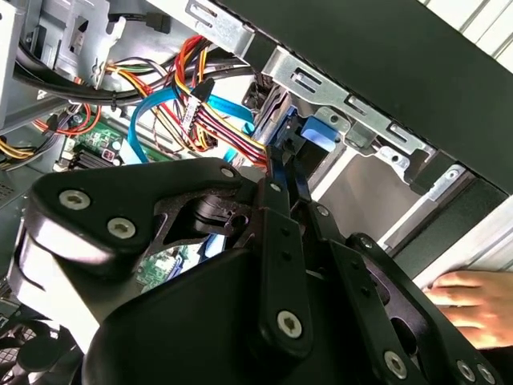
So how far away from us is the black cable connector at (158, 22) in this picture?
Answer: Somewhere near 10.4 in.
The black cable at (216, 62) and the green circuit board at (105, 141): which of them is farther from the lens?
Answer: It's the green circuit board.
